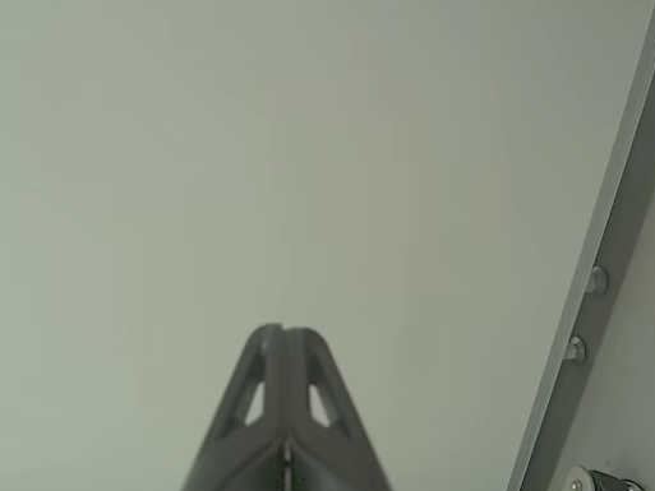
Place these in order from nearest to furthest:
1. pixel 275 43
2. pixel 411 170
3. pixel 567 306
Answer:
1. pixel 275 43
2. pixel 411 170
3. pixel 567 306

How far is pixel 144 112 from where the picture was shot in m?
0.594

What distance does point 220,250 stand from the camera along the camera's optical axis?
669mm

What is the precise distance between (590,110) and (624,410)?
14.46 inches

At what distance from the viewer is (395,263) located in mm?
712

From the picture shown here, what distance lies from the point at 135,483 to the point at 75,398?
16.0 cm

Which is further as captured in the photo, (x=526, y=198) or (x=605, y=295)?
(x=605, y=295)

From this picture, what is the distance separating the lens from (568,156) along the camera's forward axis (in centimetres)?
68.6

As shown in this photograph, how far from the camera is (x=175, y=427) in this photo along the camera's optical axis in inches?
29.91

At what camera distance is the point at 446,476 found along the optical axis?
878 mm

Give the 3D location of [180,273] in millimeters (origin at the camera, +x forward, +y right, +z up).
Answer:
(670, -160, -31)

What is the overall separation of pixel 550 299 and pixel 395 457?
293 mm

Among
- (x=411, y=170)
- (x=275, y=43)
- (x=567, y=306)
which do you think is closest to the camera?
(x=275, y=43)

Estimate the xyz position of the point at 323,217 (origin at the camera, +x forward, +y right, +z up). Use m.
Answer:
(0.672, -0.004, 0.029)

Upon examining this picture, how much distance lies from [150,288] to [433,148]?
334 millimetres

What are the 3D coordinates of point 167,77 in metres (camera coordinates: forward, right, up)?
(0.585, -0.149, 0.157)

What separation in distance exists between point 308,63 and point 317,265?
21.7 centimetres

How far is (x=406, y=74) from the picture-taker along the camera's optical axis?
0.621 metres

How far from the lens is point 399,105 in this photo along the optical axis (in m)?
0.633

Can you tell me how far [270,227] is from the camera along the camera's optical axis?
0.667 metres

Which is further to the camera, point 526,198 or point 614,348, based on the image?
point 614,348

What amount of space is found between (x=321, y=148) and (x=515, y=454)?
0.530m

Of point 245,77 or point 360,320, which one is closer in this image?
point 245,77
